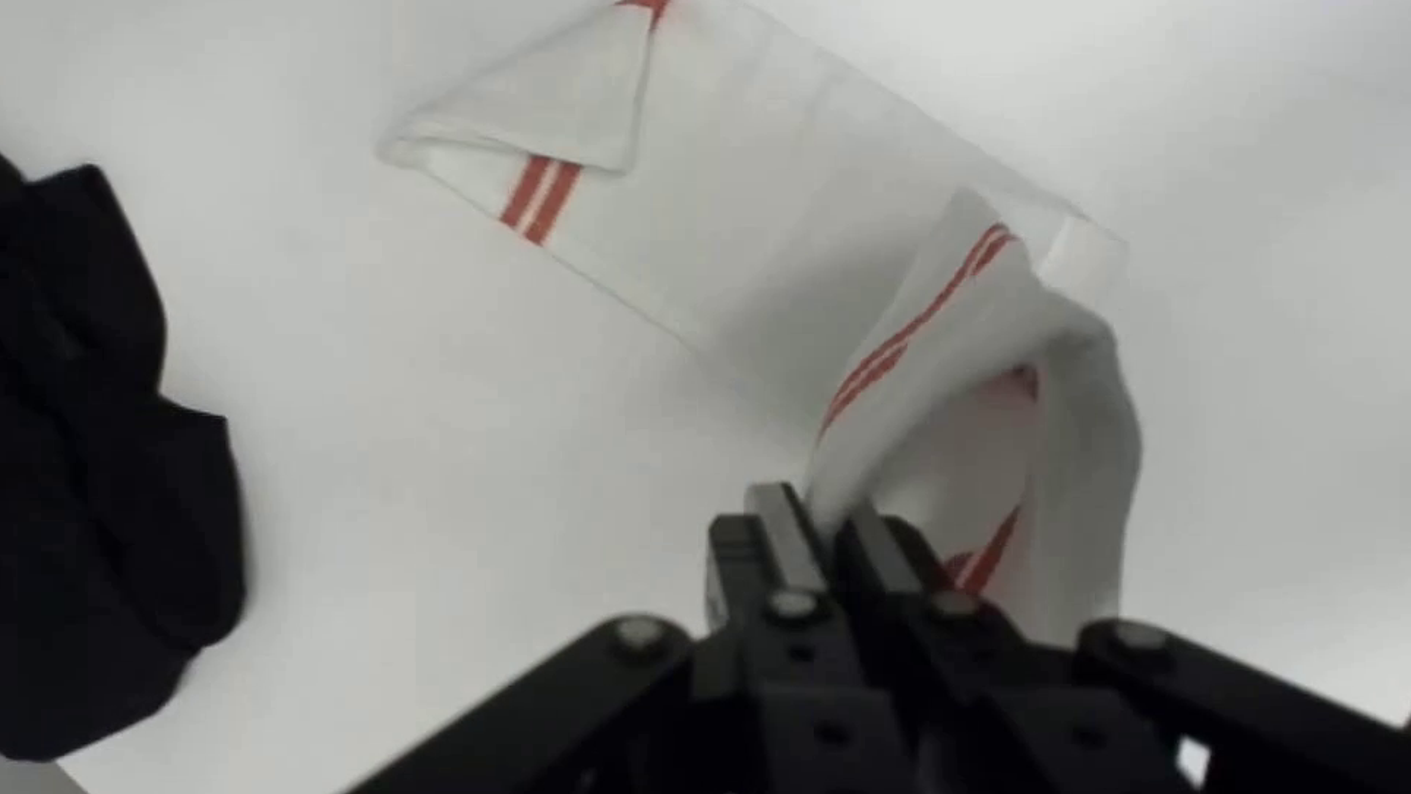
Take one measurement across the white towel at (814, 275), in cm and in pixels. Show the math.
Actual size: about 14.7 cm
Edges: (744, 386), (920, 110)
Apparent size = sqrt((920 - 744)^2 + (386 - 110)^2) = 327 px
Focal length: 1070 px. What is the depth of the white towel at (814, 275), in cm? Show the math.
Distance from the camera = focal length * actual size / apparent size = 1070 * 14.7 / 327 = 48.1 cm
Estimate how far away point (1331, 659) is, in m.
0.487
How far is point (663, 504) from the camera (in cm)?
55.6
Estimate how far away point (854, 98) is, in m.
0.474
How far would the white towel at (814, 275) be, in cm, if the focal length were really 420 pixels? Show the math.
Distance from the camera = focal length * actual size / apparent size = 420 * 14.7 / 327 = 18.9 cm
